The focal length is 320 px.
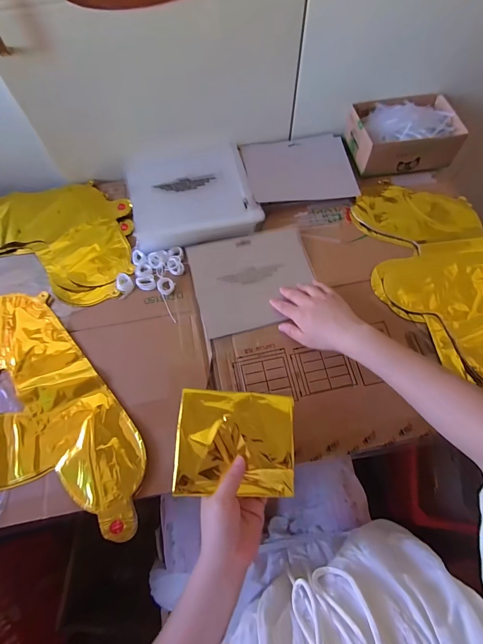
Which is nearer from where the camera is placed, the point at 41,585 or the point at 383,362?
the point at 383,362

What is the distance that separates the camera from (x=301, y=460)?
0.44 metres

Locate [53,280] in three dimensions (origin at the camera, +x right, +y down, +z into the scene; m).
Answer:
(-0.319, -0.070, 0.545)

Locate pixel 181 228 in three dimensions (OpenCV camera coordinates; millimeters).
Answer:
(-106, -165, 572)

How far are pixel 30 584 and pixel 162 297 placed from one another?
85.2cm

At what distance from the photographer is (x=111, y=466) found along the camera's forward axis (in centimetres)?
42.0

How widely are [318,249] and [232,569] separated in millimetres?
473

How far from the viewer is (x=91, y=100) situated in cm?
52.4

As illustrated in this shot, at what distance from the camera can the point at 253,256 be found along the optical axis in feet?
1.79

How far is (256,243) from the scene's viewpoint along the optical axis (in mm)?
555

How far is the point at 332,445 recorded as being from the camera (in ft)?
1.45

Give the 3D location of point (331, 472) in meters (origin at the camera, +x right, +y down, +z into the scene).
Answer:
(0.151, 0.252, 0.540)

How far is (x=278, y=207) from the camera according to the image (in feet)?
1.97

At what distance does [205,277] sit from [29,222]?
1.189 ft

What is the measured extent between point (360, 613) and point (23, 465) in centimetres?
42.7

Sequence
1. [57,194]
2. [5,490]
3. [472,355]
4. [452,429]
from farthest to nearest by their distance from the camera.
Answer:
[57,194] → [472,355] → [5,490] → [452,429]

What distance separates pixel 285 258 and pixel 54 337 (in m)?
0.39

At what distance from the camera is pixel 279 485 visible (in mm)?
376

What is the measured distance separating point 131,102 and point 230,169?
20.0cm

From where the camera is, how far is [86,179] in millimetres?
633

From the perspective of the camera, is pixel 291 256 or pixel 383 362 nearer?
pixel 383 362

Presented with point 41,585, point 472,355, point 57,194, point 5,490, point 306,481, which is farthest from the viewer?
point 41,585

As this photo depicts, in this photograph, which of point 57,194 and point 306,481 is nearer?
point 306,481
